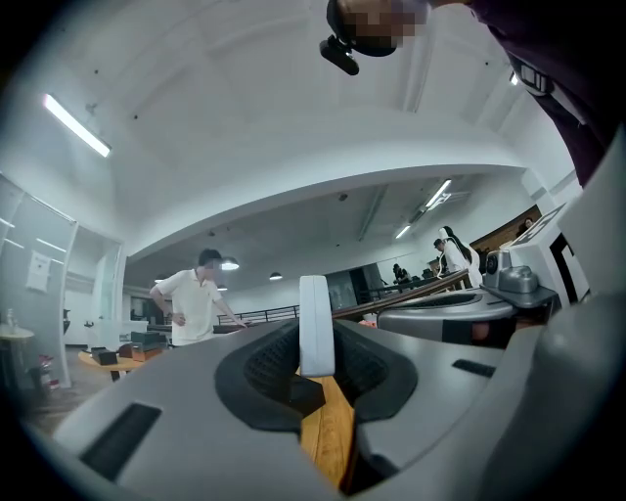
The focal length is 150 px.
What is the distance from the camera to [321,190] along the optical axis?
164.8 cm

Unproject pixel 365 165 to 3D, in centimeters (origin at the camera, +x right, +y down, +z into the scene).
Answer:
(60.4, -96.8, 155.1)

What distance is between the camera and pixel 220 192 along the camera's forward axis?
70.61 inches

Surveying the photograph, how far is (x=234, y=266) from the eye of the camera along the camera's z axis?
3.745 meters

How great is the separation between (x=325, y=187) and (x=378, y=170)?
2.111 feet

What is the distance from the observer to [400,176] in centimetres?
157.2

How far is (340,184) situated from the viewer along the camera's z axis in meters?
1.606

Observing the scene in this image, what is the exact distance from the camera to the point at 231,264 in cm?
366.6

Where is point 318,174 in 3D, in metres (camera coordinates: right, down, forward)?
(0.053, -0.848, 1.596)

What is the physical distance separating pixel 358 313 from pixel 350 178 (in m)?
1.392

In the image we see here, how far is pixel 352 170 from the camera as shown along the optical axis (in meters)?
1.548

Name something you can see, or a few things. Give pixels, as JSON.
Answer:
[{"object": "remote", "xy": [315, 324]}]

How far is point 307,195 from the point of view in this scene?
1691 millimetres
